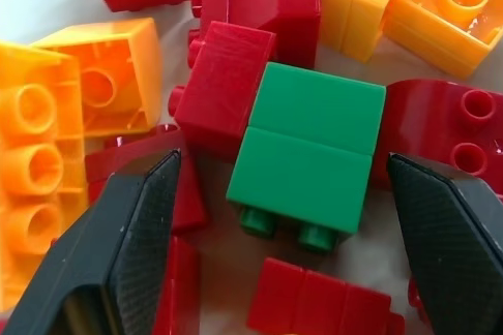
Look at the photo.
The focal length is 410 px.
Question: Sanity check: how long is the green block @ <334, 112> really, in millimetres? Roughly is fine. Answer in a sentence.
Answer: Lengthwise, the green block @ <334, 112> comes in at around 30 mm.

